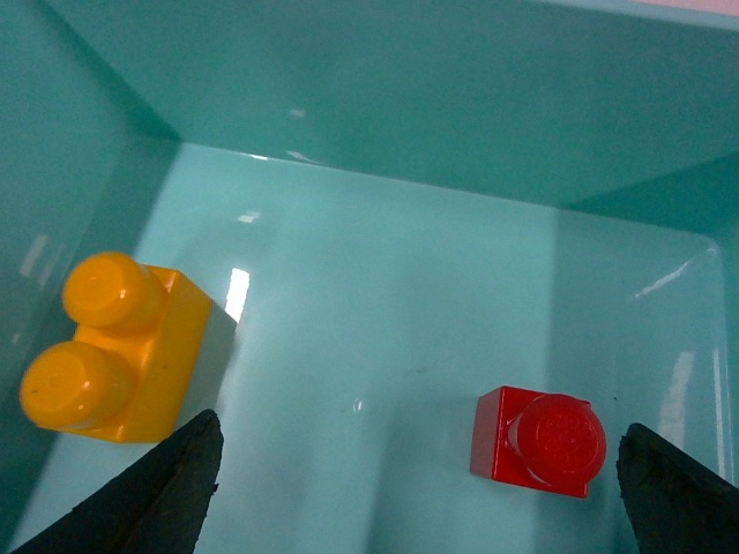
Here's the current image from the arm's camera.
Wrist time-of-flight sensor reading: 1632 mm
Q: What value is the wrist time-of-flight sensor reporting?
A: The wrist time-of-flight sensor reports 1632 mm.
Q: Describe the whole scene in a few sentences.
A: The camera looks down into a shiny teal bin with smooth walls and a mostly empty floor. A yellow-orange brick with two round studs is near the left wall, and a red brick with one stud lies toward the right. Two dark gripper fingertips reach in from the bottom of the view, one on each side of the red brick.
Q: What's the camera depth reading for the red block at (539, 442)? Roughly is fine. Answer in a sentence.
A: The camera is 0.13 m from the red block at (539, 442).
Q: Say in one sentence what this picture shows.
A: The picture shows a yellow-orange toy brick and a smaller red one inside a teal plastic bin, with dark gripper fingers at the bottom edge.
